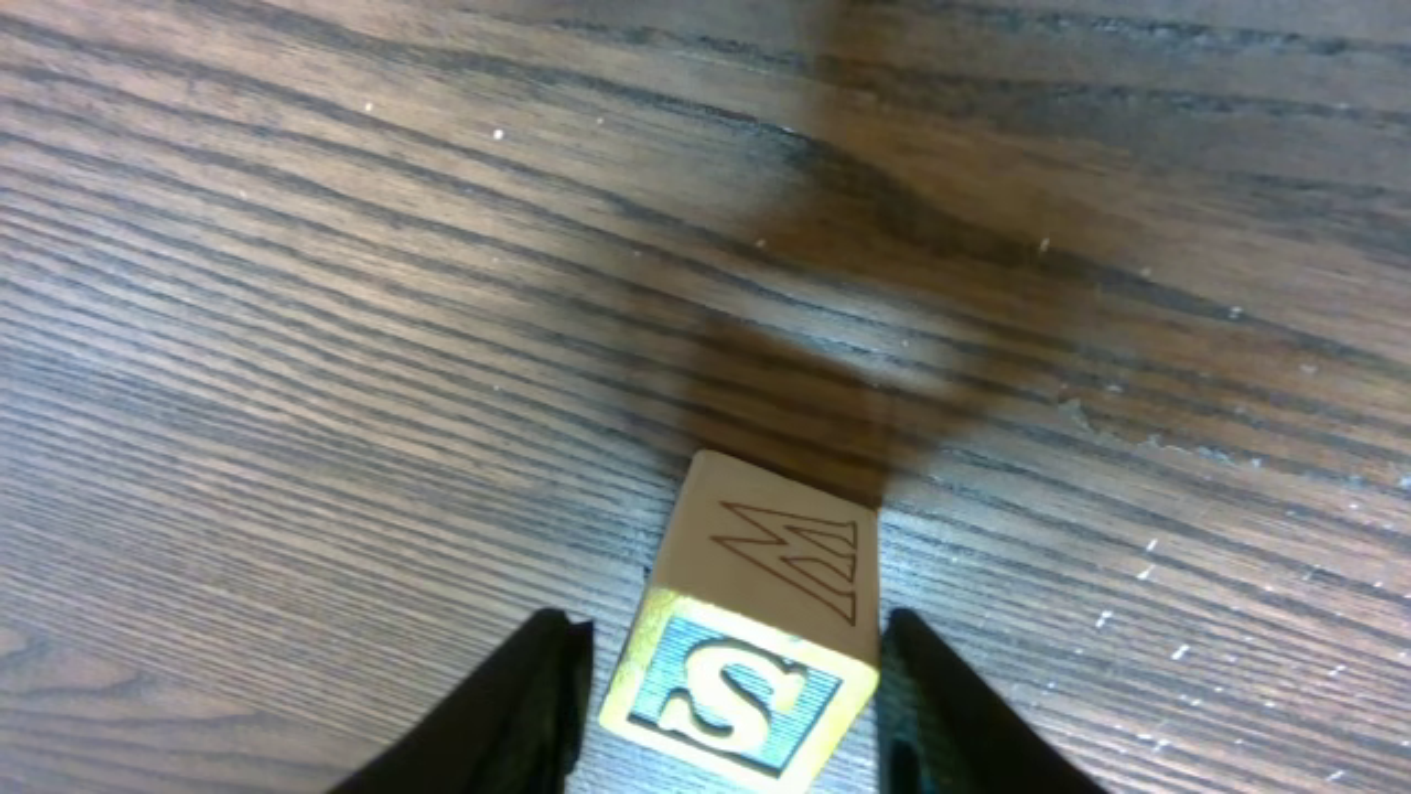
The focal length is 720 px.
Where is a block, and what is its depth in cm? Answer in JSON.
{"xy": [741, 687], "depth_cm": 9.0}
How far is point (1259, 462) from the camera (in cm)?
9.4
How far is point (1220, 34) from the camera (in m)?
0.07
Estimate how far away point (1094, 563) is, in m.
0.11
